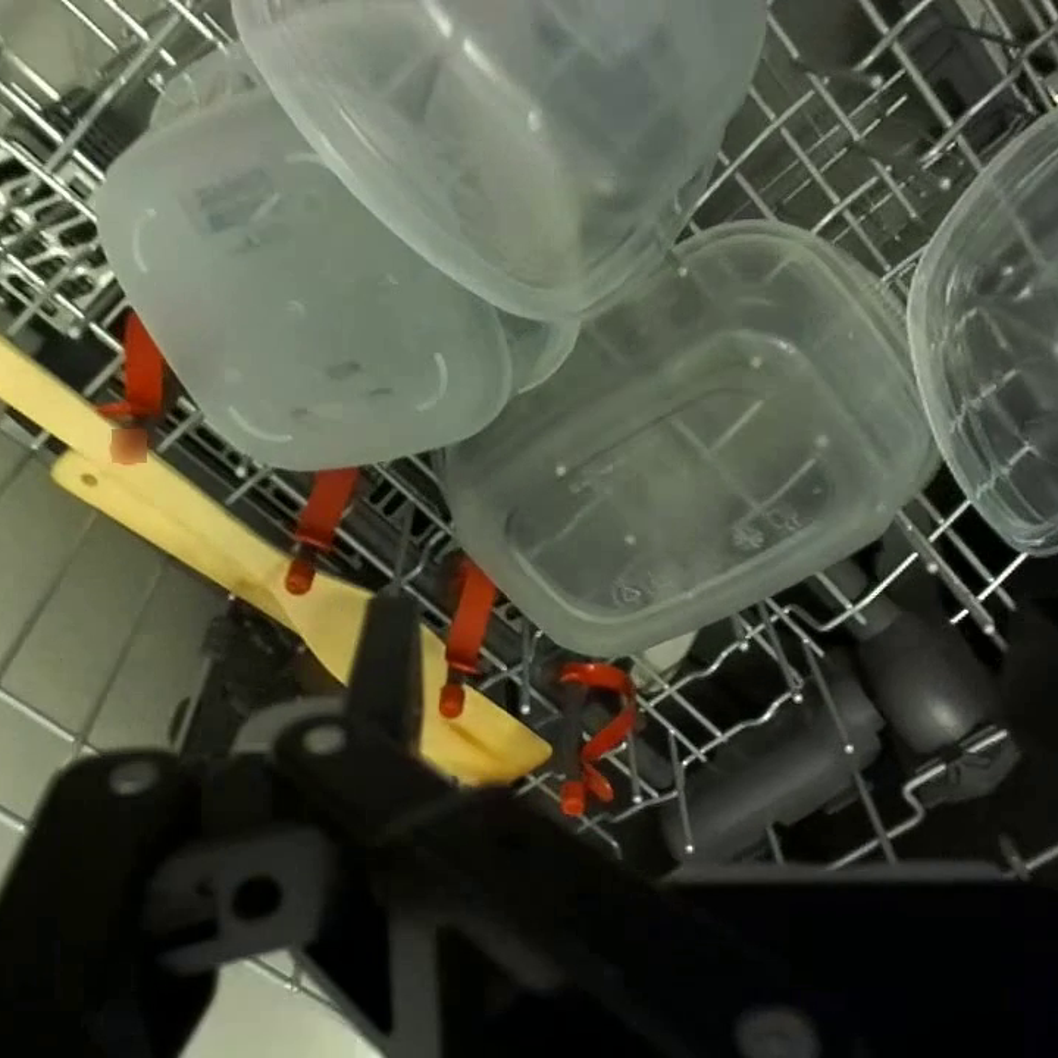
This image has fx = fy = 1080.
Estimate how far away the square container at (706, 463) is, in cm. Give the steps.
True size ≈ 20.2 cm
Edges: (525, 613), (892, 292)
Size in pixels = √((892 - 525)² + (613 - 292)²) = 488 px
Distance = focal length × true size / size in pixels = 1080 × 20.2 / 488 = 44.7 cm
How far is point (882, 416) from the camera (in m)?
0.416
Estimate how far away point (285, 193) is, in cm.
35.4
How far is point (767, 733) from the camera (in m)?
0.593
